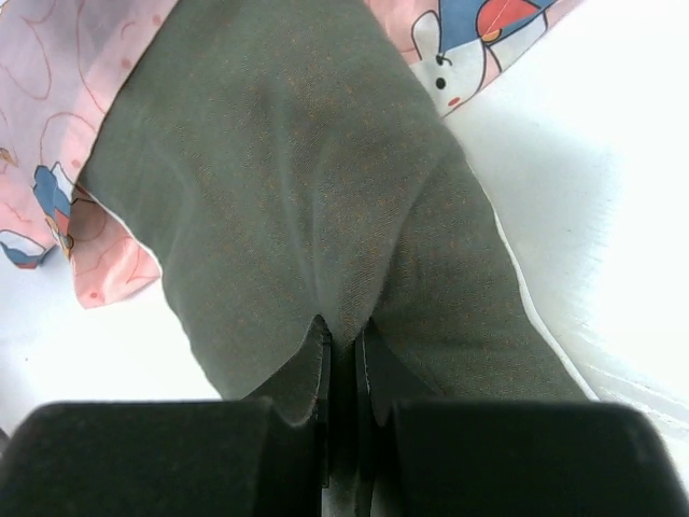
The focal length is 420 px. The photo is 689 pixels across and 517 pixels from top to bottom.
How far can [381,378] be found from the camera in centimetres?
9.0

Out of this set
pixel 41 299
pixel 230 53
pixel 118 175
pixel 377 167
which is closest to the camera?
pixel 377 167

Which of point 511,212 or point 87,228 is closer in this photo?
point 511,212

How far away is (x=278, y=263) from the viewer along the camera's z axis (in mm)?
176

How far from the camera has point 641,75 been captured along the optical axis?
0.148m

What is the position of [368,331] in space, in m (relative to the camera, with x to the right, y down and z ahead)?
(0.006, 0.021, 0.126)

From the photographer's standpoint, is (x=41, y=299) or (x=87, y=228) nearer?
(x=87, y=228)

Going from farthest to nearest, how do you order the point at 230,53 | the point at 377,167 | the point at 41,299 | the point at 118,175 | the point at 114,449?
the point at 41,299
the point at 118,175
the point at 230,53
the point at 377,167
the point at 114,449

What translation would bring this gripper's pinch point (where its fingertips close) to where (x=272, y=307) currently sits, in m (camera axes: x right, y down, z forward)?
(-0.030, -0.004, 0.029)

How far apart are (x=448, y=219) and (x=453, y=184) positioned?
14 millimetres

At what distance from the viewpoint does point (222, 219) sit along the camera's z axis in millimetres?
190

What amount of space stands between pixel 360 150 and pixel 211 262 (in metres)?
0.087

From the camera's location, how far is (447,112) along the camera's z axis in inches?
6.83

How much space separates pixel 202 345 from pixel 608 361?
17.2 cm

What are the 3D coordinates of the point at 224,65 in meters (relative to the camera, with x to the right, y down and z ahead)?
(-0.056, -0.087, 0.187)

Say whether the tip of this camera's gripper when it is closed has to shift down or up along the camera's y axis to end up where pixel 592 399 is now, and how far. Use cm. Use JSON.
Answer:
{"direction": "down", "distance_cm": 3.2}

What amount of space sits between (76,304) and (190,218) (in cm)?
18.1

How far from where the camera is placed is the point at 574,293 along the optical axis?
6.43 inches

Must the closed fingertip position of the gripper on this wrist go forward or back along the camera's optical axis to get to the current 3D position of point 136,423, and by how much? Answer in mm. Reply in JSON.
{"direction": "back", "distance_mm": 116}

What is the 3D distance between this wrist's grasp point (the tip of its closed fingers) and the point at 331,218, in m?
0.039

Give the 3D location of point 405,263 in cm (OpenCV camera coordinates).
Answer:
(1.9, 0.1, 14.7)

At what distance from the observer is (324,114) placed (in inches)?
6.34

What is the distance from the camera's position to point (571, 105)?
158 mm

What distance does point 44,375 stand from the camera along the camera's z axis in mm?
345

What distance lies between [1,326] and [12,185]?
17.9cm

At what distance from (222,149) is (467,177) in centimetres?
10.8

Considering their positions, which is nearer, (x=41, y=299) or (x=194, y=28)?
(x=194, y=28)
